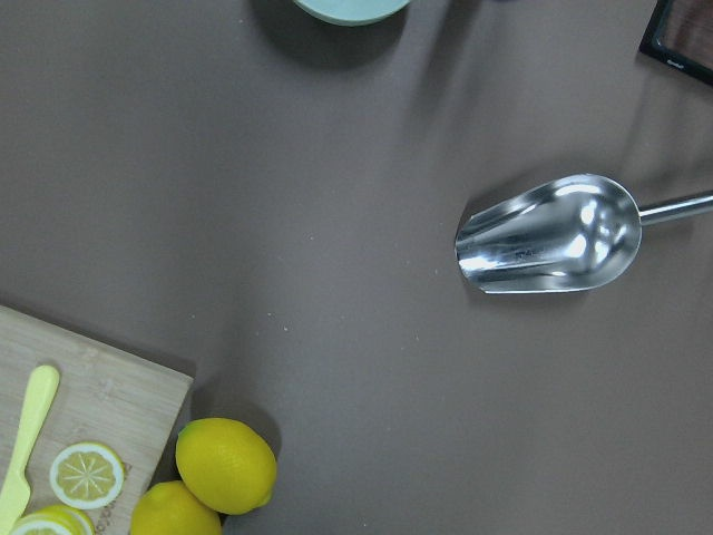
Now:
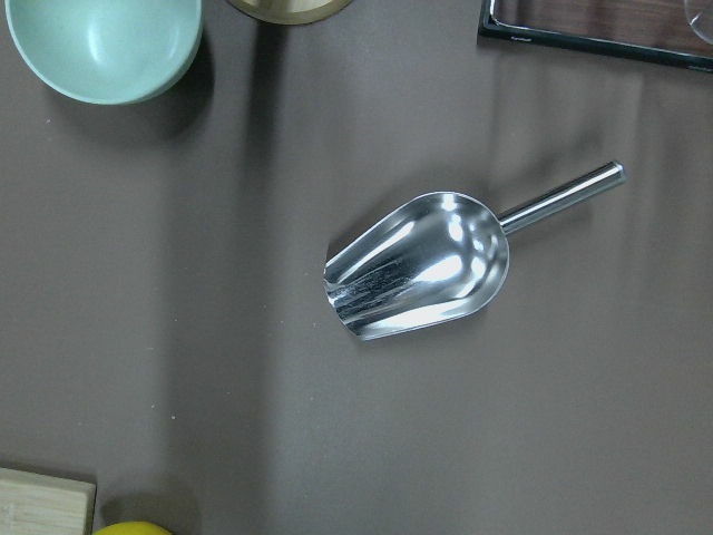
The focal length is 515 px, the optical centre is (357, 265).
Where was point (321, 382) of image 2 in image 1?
[428, 326]
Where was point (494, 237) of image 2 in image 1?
[624, 227]
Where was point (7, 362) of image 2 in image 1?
[137, 241]
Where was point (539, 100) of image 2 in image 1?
[674, 121]
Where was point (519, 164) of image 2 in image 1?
[645, 171]
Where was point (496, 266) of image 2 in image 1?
[621, 252]
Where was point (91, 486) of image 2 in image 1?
[191, 379]
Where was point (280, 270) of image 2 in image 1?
[418, 214]
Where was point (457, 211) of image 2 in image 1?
[596, 196]
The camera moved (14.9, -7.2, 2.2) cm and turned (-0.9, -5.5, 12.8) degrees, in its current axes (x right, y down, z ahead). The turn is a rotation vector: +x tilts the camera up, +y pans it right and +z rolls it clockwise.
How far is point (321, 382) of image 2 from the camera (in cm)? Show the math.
Same point in image 1: (428, 326)
Lens distortion: small
Without the rotation = (428, 326) rotated by (0.9, 5.5, -12.8) degrees = (490, 296)
Disparity in x = 490 − 321 = 169 px
Pixels from centre = 490 − 357 = 133 px
Depth = (focal length × move right − pixels from centre × move ahead) / disparity = (515 × 14.9 − 133 × 2.2) / 169 = (7673.5 − 292.6) / 169 = 7380.9 / 169 = 43.7 cm
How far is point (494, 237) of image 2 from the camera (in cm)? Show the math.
Same point in image 1: (624, 227)
Lens distortion: small
Without the rotation = (624, 227) rotated by (0.9, 5.5, -12.8) degrees = (673, 149)
Disparity in x = 673 − 494 = 179 px
Pixels from centre = 673 − 357 = 316 px
Depth = (focal length × move right − pixels from centre × move ahead) / disparity = (515 × 14.9 − 316 × 2.2) / 179 = (7673.5 − 695.2) / 179 = 6978.3 / 179 = 39.0 cm
